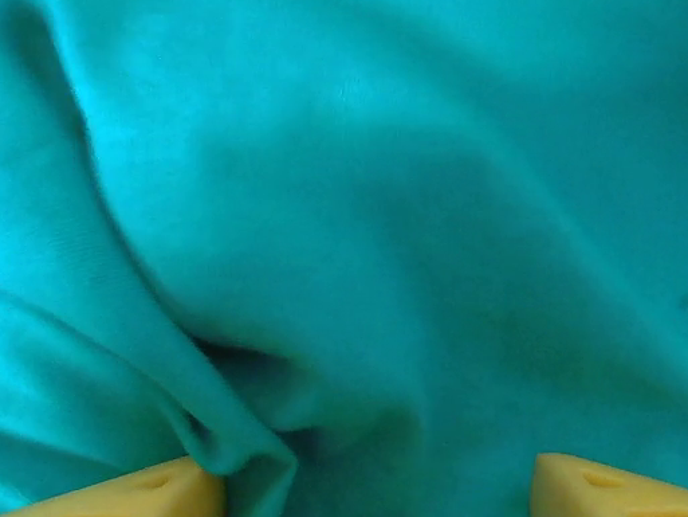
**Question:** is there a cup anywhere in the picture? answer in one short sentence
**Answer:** no, there's no cup in view.

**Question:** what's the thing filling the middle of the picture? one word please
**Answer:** fabric

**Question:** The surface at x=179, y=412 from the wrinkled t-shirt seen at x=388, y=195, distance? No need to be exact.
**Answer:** approx. 49 millimeters

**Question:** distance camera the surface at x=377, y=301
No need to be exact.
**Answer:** approx. 89 millimeters

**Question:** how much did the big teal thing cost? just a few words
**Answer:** can't tell from a photo

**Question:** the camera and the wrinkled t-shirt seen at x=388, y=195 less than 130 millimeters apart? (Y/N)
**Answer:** Y

